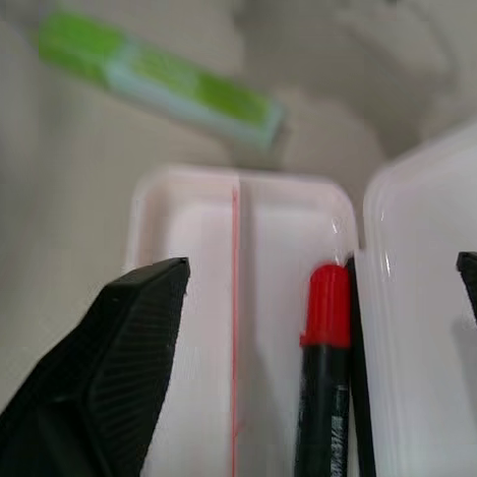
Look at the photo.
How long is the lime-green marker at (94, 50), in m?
around 0.118 m
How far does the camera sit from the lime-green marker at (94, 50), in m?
around 0.181 m
